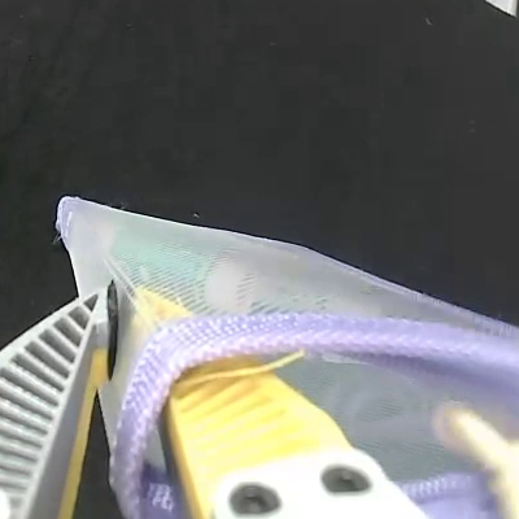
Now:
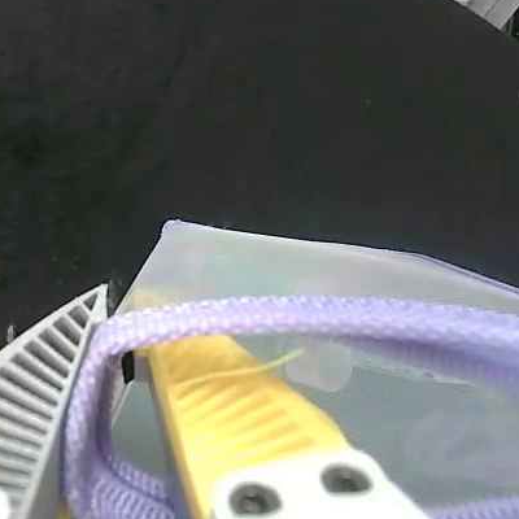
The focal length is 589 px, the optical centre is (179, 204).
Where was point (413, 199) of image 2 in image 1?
[320, 137]
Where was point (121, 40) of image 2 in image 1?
[7, 9]
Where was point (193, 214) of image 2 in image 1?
[101, 179]
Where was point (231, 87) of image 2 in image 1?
[128, 45]
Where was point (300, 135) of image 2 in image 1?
[203, 87]
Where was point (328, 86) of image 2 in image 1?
[228, 33]
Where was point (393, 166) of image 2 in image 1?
[299, 107]
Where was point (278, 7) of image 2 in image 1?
out of view
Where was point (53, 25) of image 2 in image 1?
out of view
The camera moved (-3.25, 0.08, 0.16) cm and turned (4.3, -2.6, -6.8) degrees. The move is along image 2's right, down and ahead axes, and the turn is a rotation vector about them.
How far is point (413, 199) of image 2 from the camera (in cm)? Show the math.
Same point in image 1: (320, 137)
Lens distortion: small
Without the rotation = (320, 137) rotated by (-4.3, 2.6, 6.8) degrees = (352, 200)
Parallax in x = 352 - 413 = -61 px
Pixels from centre = 352 - 179 = 173 px
Depth = (focal length * move right - pixels from centre * move ahead) / parallax = (589 * (-3.25) - 173 * 0.16) / (-61) = (-1914.25 - 27.68) / (-61) = -1941.93 / (-61) = 31.8 cm
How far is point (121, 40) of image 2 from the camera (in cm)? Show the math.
Same point in image 1: (7, 9)
Lens distortion: small
Without the rotation = (7, 9) rotated by (-4.3, 2.6, 6.8) degrees = (60, 42)
Parallax in x = 60 - 121 = -61 px
Pixels from centre = 60 - 179 = -119 px
Depth = (focal length * move right - pixels from centre * move ahead) / parallax = (589 * (-3.25) - (-119) * 0.16) / (-61) = (-1914.25 - (-19.04)) / (-61) = -1895.21 / (-61) = 31.1 cm
